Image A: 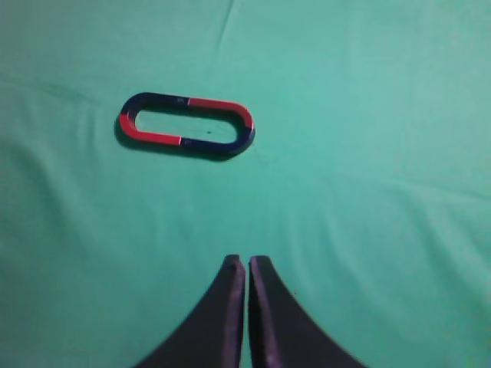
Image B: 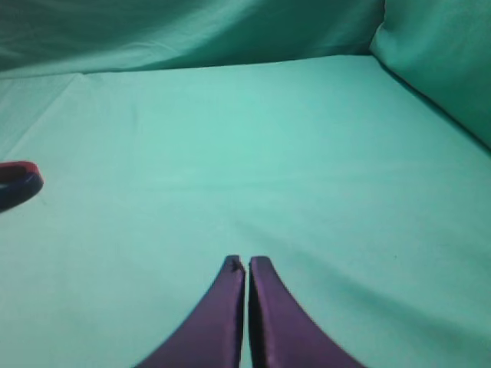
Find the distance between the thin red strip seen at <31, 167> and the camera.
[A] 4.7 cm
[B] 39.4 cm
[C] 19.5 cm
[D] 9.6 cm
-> [B]
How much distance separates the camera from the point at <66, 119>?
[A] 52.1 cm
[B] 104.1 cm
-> [A]
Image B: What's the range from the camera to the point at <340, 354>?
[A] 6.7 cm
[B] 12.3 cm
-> [A]
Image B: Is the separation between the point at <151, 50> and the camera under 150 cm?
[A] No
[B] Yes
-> [B]
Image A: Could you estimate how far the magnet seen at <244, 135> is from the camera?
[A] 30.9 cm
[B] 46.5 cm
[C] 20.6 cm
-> [B]
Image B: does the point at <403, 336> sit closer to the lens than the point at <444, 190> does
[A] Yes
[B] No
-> [A]
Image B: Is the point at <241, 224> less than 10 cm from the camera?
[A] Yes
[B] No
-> [B]
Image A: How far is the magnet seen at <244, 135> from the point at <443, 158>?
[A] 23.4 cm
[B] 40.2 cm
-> [A]
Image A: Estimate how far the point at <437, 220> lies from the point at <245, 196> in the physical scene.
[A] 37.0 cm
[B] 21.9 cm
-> [B]
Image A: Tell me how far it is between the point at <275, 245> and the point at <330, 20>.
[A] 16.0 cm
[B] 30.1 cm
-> [B]
